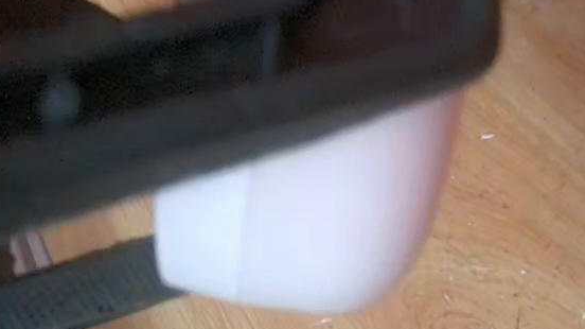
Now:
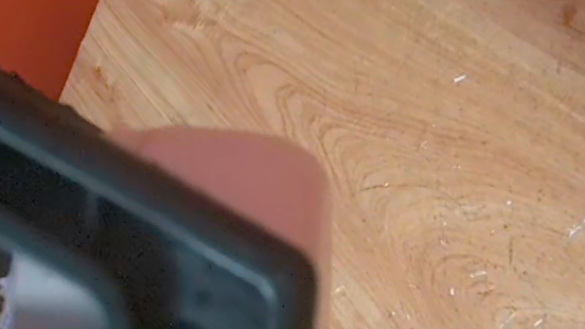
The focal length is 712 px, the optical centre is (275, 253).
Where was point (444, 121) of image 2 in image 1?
[464, 175]
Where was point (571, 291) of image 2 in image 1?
out of view
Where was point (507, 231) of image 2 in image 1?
[516, 300]
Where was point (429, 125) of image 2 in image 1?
[448, 175]
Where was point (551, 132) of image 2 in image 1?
[577, 212]
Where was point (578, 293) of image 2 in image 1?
out of view
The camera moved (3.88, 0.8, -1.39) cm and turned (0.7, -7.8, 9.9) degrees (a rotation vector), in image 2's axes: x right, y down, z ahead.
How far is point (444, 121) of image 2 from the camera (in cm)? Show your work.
Match in image 1: (464, 175)
Lens distortion: small, but non-square pixels can throw off triangulation
Depth by eye ≈ 28.1 cm
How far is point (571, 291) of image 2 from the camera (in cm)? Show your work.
Match in image 1: out of view, so can't triangulate
Depth by eye ≈ 23.4 cm
